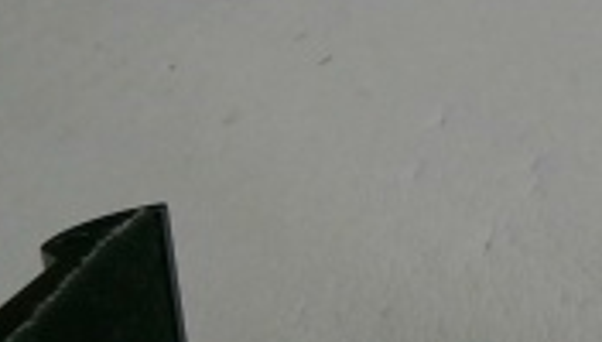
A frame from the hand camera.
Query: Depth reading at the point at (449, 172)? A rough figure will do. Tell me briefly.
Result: About 18 centimetres from the camera.
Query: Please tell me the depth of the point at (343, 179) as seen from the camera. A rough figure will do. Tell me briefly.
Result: Looks like 18 centimetres.
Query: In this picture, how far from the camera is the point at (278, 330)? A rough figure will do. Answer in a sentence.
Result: The point at (278, 330) sits about 16 centimetres away.
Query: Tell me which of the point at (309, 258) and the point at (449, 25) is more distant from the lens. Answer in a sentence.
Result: I think the point at (449, 25).
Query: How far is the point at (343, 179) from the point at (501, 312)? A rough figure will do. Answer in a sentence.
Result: I'd say 5 centimetres.
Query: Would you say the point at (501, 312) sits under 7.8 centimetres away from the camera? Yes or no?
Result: No.
